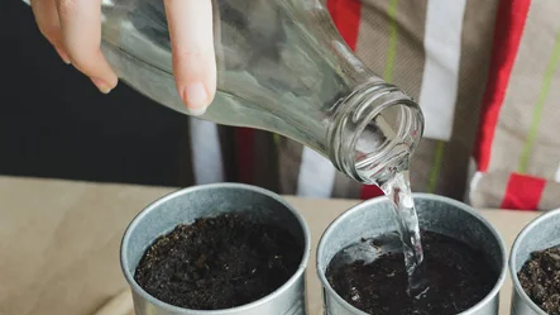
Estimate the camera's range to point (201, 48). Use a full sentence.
The depth of point (201, 48) is 23.8 inches.

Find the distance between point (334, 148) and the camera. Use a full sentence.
The depth at point (334, 148) is 24.4 inches.

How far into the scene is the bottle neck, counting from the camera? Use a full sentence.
The camera is separated from the bottle neck by 25.5 inches.

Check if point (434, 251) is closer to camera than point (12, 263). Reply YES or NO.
YES

